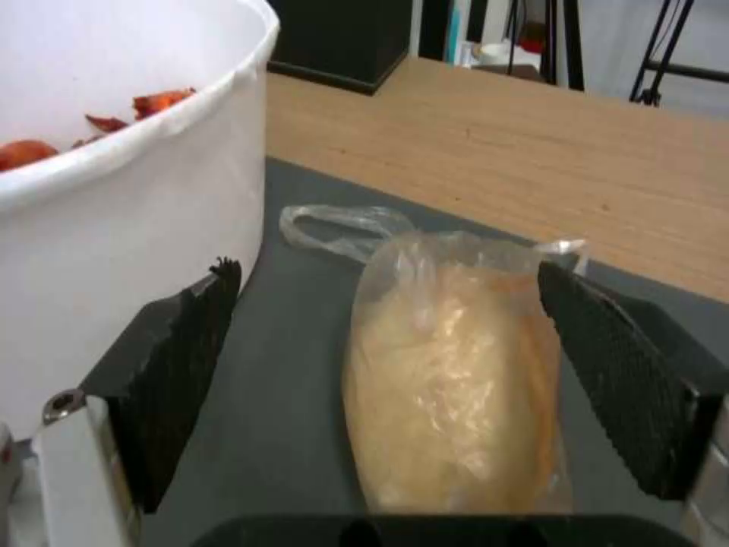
how far is the spot at pixel x=348, y=99 from the spot at pixel x=71, y=255 in real life
Answer in centimeters. Round it. Just the number.
Answer:
27
distance camera the spot at pixel x=301, y=224
Answer in centimeters. Round it. Just the number.
Answer:
23
Is the spot at pixel x=52, y=291 set back farther from the camera than the spot at pixel x=673, y=294?
Answer:
no
Please report the distance between the lens and the spot at pixel x=348, y=99. Answer in centimeters. Round it. Just the number.
Answer:
34
From the spot at pixel x=598, y=252, how far is the spot at pixel x=295, y=498 in centimeters? Round it. Just the number.
Answer:
20
The spot at pixel x=598, y=252 — depth in centimeters? Round it. Just the number.
Answer:
22
What's the z-distance of the spot at pixel x=71, y=255 from the camera in centimeters? Round it. Just the number.
Answer:
12
please estimate depth for the spot at pixel x=295, y=498
Answer in centimeters. Round it. Just the number.
Answer:
13
